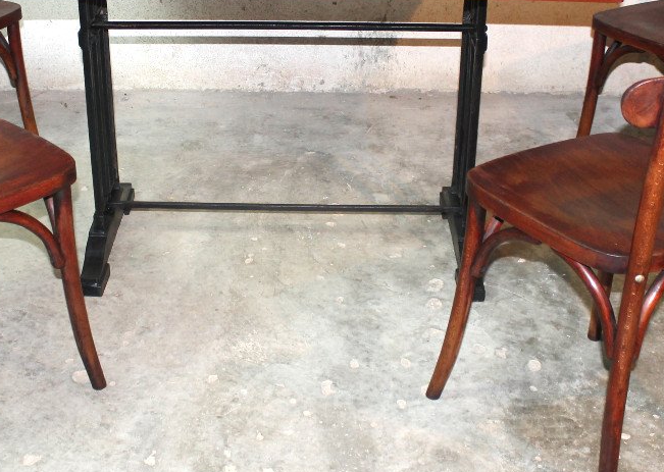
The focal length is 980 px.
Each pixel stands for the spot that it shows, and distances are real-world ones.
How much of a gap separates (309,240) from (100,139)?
0.67m

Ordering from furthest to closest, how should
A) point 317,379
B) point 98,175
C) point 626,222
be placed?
point 98,175 → point 317,379 → point 626,222

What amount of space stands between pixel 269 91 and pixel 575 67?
1.21 metres

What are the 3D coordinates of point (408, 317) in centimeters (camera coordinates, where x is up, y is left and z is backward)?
(-21, -19, -254)

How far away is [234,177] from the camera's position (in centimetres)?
318

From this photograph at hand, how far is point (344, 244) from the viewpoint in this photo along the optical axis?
285 centimetres

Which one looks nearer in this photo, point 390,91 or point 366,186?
point 366,186

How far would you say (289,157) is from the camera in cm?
334

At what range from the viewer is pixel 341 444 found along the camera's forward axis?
2113mm

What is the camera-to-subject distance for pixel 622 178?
2.05m

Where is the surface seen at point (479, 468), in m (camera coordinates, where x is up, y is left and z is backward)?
(-0.48, -0.30, -2.07)

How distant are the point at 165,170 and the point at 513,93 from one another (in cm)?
153

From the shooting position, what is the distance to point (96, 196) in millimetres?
2742

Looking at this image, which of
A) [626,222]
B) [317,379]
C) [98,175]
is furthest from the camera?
[98,175]

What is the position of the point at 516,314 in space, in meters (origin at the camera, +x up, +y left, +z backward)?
(-0.20, -0.47, -2.58)

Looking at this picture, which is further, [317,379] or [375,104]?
[375,104]

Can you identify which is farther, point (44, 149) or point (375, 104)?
point (375, 104)

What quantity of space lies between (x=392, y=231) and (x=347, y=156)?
1.75 feet

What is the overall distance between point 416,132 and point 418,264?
93 cm

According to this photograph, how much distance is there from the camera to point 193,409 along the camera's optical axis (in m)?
2.19

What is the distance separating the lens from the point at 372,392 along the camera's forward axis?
2.27 m

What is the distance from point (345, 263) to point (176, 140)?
0.99 meters

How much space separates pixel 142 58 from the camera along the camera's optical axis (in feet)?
12.5
